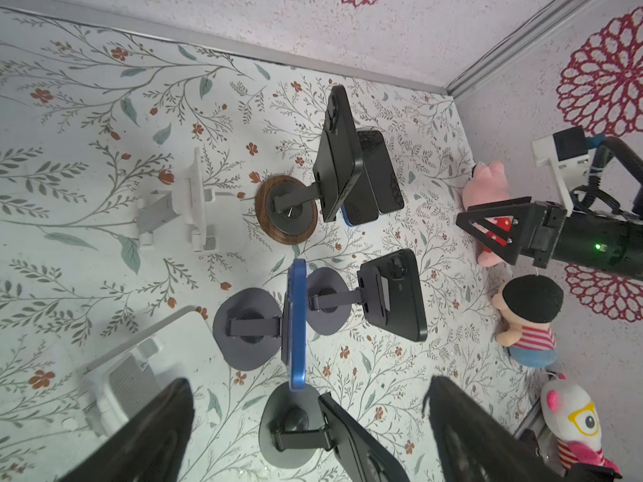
If you stretched a string from point (332, 458) straight to point (212, 381), how long would it be in cm?

17.9 cm.

Please tell me whether point (212, 381) or point (284, 244) is farther from the camera.

Point (284, 244).

dist point (245, 301) to point (50, 127) in cm?

25.2 cm.

I want to know how far point (50, 127) is from the camera. [cm]

25.6 cm.

From the camera's point of view, which is nearer: point (332, 458) or point (79, 155)?

Point (79, 155).

Does point (216, 442) lie beyond 50 cm of the camera? (yes/no)

No.

Report the point-to-point distance between point (79, 155) and point (216, 442). [cm]

30.5 cm.

I need to know if point (245, 301) is closer than 56 cm to the camera. (yes/no)

Yes.

